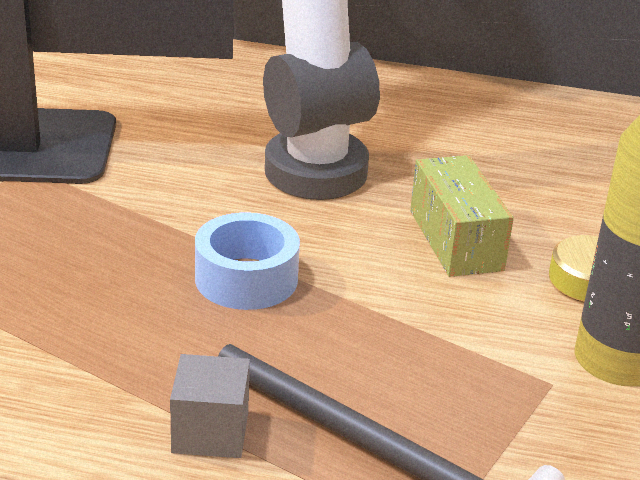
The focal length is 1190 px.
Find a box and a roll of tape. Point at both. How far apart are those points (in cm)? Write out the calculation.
Box: pixel (461, 215), depth ≈ 123.5 cm
Roll of tape: pixel (242, 276), depth ≈ 117.1 cm
Difference in the image plane ≈ 23.0 cm
Depth difference = 123.5 − 117.1 = 6.4 cm
Distance = √(difference in the image plane² + depth difference²) = √(23.0² + 6.4²) = 23.9 cm
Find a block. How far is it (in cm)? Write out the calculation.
Pixel: (209, 406)
Opposite edges: (205, 455), (212, 356)
Apparent size = √((212 − 205)² + (455 − 356)²) = 99 px
Physical size ≈ 8.4 cm
Depth = focal length × physical size / apparent size = 1190 × 8.4 / 99 = 101.0 cm
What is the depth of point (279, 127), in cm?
136.6
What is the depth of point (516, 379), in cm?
112.4
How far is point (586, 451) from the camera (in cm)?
104.8
